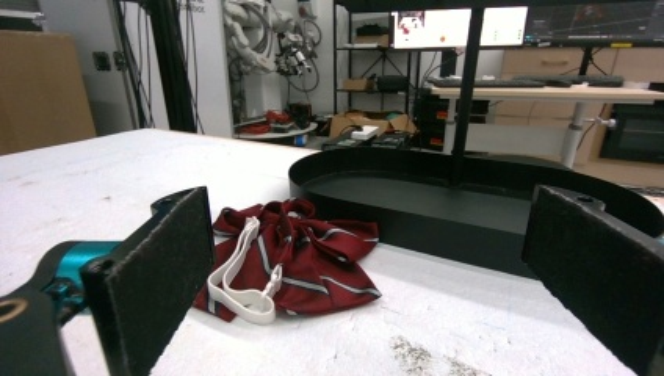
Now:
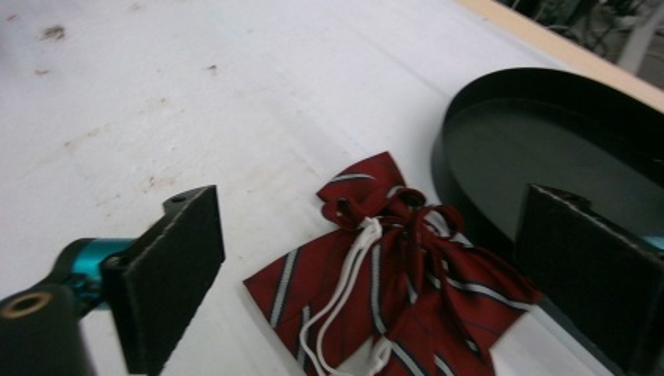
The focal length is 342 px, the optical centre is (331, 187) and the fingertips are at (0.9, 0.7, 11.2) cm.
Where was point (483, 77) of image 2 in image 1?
[308, 156]
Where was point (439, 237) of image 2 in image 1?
[302, 219]
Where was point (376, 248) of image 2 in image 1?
[260, 237]
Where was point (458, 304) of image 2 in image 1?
[325, 243]
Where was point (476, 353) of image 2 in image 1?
[348, 265]
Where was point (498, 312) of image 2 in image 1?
[356, 243]
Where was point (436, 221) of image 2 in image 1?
[297, 215]
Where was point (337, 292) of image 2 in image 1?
[232, 256]
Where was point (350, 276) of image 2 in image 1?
[242, 250]
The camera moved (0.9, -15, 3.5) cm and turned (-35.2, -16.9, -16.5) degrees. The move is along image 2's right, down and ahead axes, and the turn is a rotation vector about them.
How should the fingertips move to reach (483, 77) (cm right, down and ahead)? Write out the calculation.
In image 1: (308, 156)
Lens distortion: small
With the camera's turn undone = (308, 156) rotated by (35.2, 16.9, 16.5) degrees = (474, -98)
Shift in y = -98 - 77 = -175 px
Pixels from centre = -98 - 187 = -285 px
Depth = (focal length * move down - pixels from centre * move ahead) / shift = (342 * (-15) - (-285) * 3.5) / (-175) = (-5130 - (-997.5)) / (-175) = -4132.5 / (-175) = 23.6 cm
Right of the camera = (x - centre x) * depth / focal length = (483 - 331) * 23.6 / 342 = 10.5 cm
Down from the camera = (y - centre y) * depth / focal length = (77 - 187) * 23.6 / 342 = -7.6 cm
Offset = (right, down, depth) - fingertips = (10.5, -7.6, 23.6) - (0.9, 0.7, 11.2) = (9.6, -8.3, 12.4) cm
Between the fingers? no
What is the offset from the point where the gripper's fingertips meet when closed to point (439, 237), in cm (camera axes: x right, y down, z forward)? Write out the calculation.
In image 1: (302, 219)
Lens distortion: small
With the camera's turn undone = (302, 219) rotated by (35.2, 16.9, 16.5) degrees = (435, -4)
Shift in y = -4 - 237 = -241 px
Pixels from centre = -4 - 187 = -191 px
Depth = (focal length * move down - pixels from centre * move ahead) / shift = (342 * (-15) - (-191) * 3.5) / (-241) = (-5130 - (-668.5)) / (-241) = -4461.5 / (-241) = 18.5 cm
Right of the camera = (x - centre x) * depth / focal length = (439 - 331) * 18.5 / 342 = 5.8 cm
Down from the camera = (y - centre y) * depth / focal length = (237 - 187) * 18.5 / 342 = 2.7 cm
Offset = (right, down, depth) - fingertips = (5.8, 2.7, 18.5) - (0.9, 0.7, 11.2) = (4.9, 2.0, 7.3) cm
Between the fingers? no
